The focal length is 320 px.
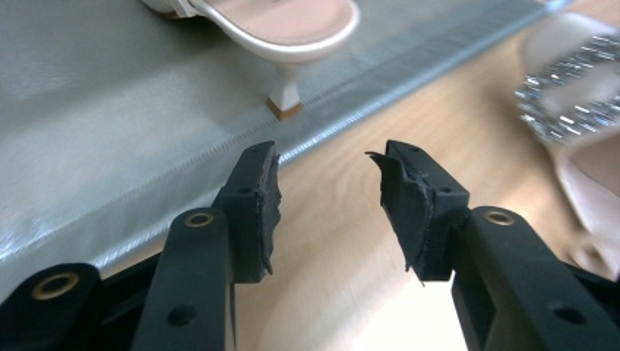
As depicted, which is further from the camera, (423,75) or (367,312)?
(423,75)

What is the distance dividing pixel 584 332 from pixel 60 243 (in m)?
0.183

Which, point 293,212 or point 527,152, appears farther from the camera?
point 527,152

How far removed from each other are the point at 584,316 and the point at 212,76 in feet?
0.627

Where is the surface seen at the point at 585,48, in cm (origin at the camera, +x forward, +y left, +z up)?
(15.9, -13.9, 6.4)

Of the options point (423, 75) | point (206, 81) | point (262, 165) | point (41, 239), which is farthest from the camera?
point (423, 75)

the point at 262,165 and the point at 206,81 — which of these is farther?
the point at 206,81

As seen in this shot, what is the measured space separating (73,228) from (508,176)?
0.240 meters

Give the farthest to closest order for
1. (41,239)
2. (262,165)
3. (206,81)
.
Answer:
(206,81) > (41,239) > (262,165)

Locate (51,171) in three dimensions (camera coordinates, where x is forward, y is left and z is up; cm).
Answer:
(15.6, 12.8, 0.2)

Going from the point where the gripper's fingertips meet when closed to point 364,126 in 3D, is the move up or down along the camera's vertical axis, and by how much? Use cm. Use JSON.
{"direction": "up", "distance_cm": 2.5}

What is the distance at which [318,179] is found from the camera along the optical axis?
17.8 centimetres

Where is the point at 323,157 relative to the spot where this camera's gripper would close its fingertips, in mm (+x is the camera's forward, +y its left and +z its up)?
(75, -3, 6)

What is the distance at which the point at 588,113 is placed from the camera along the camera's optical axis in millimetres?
160

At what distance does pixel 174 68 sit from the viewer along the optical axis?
0.188 metres

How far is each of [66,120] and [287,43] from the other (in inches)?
5.11

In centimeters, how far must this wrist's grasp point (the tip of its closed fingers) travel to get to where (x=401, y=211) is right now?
3.0

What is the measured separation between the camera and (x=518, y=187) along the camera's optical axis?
195 millimetres

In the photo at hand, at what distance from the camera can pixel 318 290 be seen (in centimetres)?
15.7

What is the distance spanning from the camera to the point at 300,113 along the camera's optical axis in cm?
18.9

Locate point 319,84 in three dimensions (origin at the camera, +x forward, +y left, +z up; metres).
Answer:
(0.198, -0.006, 0.057)

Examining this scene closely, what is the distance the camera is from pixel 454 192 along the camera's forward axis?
0.259 feet

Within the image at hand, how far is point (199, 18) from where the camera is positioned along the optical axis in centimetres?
20.3

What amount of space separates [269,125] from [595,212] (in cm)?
20.5

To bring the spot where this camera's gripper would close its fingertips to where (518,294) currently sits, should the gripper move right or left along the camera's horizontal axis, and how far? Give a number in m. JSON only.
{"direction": "right", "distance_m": 0.031}

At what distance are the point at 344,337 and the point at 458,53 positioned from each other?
197 millimetres

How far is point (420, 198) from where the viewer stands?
84 mm
